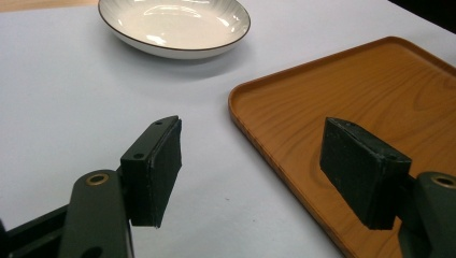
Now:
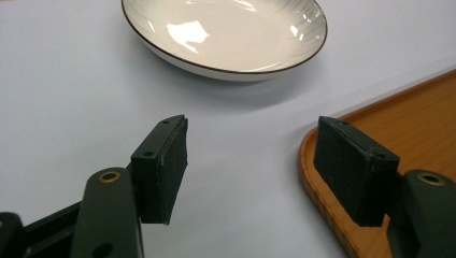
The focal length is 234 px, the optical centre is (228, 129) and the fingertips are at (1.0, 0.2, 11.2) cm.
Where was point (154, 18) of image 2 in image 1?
[123, 20]
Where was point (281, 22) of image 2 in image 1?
[220, 21]
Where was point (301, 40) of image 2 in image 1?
[233, 31]
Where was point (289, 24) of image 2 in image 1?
[226, 23]
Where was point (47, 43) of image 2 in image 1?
[40, 41]
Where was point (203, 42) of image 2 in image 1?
[163, 35]
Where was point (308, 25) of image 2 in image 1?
[237, 22]
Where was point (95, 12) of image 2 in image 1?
[76, 18]
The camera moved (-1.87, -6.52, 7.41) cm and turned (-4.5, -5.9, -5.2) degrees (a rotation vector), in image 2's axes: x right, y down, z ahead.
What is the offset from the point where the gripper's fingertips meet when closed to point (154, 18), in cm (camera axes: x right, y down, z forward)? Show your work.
Same point in image 1: (123, 20)
Lens distortion: small
With the camera's turn undone = (123, 20) rotated by (4.5, 5.9, 5.2) degrees = (158, -7)
Shift in y = -7 − 18 = -25 px
Pixels from centre = -7 − 129 = -136 px
Depth = (focal length × move down − pixels from centre × move ahead) ÷ shift = (234 × (-6.52) − (-136) × 7.41) ÷ (-25) = (-1525.68 − (-1007.76)) ÷ (-25) = -517.92 ÷ (-25) = 20.7 cm
Right of the camera = (x − centre x) × depth ÷ focal length = (154 − 228) × 20.7 ÷ 234 = -6.5 cm
Down from the camera = (y − centre y) × depth ÷ focal length = (18 − 129) × 20.7 ÷ 234 = -9.8 cm
Offset = (right, down, depth) − fingertips = (-6.5, -9.8, 20.7) − (1.0, 0.2, 11.2) = (-7.5, -10.0, 9.5) cm
If I closed now, would that point be between the fingertips? no
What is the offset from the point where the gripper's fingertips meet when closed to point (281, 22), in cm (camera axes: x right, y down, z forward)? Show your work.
Same point in image 1: (220, 21)
Lens distortion: small
With the camera's turn undone = (220, 21) rotated by (4.5, 5.9, 5.2) degrees = (255, -2)
Shift in x = 255 − 281 = -26 px
Pixels from centre = 255 − 228 = 27 px
Depth = (focal length × move right − pixels from centre × move ahead) ÷ shift = (234 × (-1.87) − 27 × 7.41) ÷ (-26) = (-437.58 − 200.07) ÷ (-26) = -637.65 ÷ (-26) = 24.5 cm
Right of the camera = (x − centre x) × depth ÷ focal length = (281 − 228) × 24.5 ÷ 234 = 5.5 cm
Down from the camera = (y − centre y) × depth ÷ focal length = (22 − 129) × 24.5 ÷ 234 = -11.2 cm
Offset = (right, down, depth) − fingertips = (5.5, -11.2, 24.5) − (1.0, 0.2, 11.2) = (4.5, -11.4, 13.3) cm
If I closed now, would that point be between the fingertips? no
